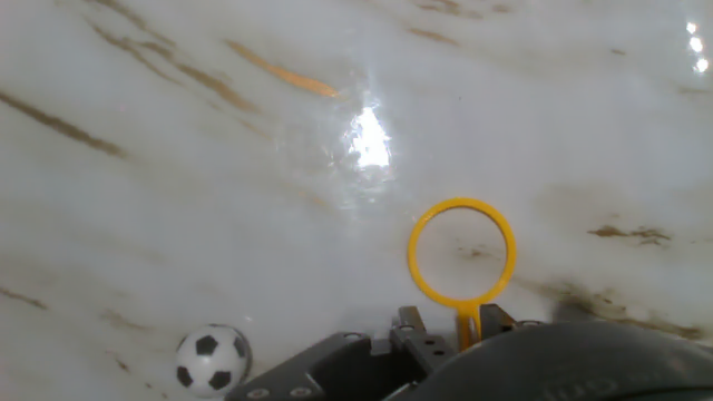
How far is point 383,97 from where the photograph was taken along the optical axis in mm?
284

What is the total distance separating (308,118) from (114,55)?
11.4 cm

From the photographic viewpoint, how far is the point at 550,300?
0.917 ft

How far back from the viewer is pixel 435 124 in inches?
11.18

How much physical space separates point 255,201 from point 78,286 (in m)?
0.106

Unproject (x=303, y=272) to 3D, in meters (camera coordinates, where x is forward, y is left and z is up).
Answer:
(0.278, 0.033, -0.039)

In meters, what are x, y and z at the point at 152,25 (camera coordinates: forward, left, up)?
(0.284, 0.119, 0.100)

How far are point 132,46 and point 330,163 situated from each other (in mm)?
129

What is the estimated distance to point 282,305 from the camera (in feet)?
0.906

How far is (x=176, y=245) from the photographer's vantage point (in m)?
0.277

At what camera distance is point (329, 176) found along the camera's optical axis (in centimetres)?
28.1

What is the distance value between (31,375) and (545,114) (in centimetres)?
31.6

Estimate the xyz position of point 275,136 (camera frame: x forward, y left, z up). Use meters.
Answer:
(0.282, 0.049, 0.037)

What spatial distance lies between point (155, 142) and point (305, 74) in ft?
0.301

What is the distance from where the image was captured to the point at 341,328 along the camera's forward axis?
276 mm

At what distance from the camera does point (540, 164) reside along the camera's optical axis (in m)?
0.284

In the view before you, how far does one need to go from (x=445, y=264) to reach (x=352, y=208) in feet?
0.197

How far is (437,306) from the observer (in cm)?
27.8
